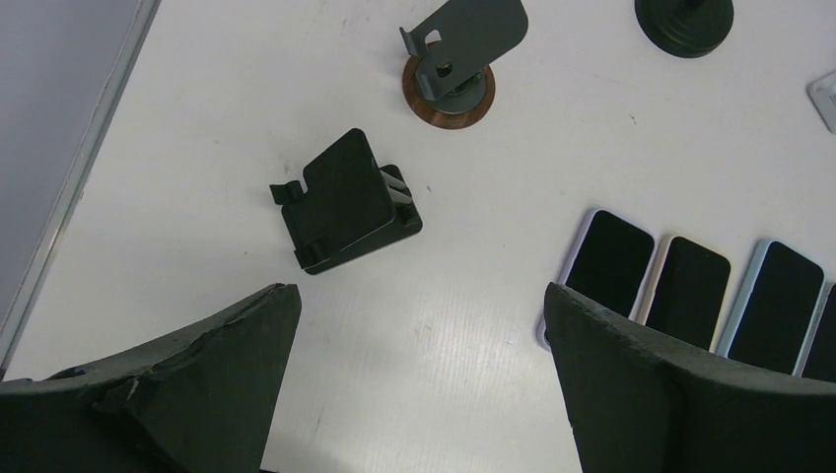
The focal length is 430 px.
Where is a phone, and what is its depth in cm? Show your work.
Location: (689, 275)
Endpoints: (650, 278), (722, 302)
Size in pixels = √((722 − 650)² + (302 − 278)²) = 76 px
True size ≈ 7.6 cm
Depth = focal length × true size / size in pixels = 430 × 7.6 / 76 = 43.0 cm
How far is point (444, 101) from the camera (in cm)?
41.7
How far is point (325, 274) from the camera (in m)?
0.384
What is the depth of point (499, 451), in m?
0.378
